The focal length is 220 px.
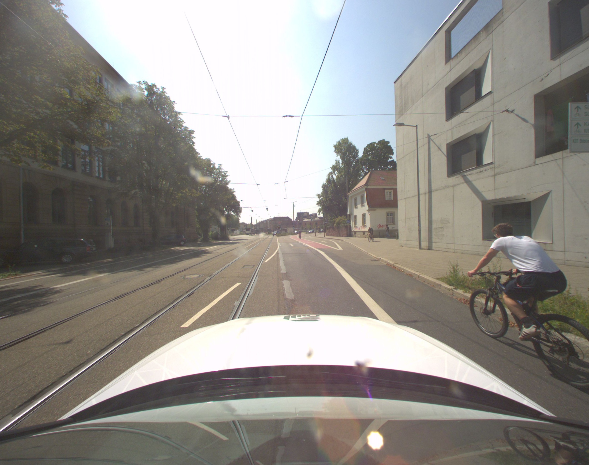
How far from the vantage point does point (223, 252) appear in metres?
15.8

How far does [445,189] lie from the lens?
43.3ft

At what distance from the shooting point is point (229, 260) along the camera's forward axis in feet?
37.8

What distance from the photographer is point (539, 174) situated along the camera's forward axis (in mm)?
8455

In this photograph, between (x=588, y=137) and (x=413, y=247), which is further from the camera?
(x=413, y=247)

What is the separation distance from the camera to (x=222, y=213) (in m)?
48.2

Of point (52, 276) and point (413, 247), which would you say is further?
point (413, 247)

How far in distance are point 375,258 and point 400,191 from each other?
8127 mm

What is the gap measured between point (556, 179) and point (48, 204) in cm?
3050

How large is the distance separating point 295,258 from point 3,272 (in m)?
12.3

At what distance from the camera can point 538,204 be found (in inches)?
346

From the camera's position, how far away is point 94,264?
1190 cm

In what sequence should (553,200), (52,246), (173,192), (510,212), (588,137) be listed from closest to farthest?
1. (588,137)
2. (553,200)
3. (510,212)
4. (52,246)
5. (173,192)

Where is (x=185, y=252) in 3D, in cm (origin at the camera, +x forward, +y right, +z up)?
(1692, -865, -162)

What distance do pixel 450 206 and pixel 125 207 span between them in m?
32.9

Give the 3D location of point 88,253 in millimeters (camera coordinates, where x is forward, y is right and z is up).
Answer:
(13316, -12728, -1332)

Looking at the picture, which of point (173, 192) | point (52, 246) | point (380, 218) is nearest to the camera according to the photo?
point (52, 246)

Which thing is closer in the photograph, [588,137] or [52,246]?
[588,137]

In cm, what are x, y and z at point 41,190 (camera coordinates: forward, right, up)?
(1692, -1971, 306)

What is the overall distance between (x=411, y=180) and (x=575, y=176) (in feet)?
30.4

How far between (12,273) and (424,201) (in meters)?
21.9

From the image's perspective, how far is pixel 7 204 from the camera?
1473 centimetres

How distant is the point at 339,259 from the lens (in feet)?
39.5
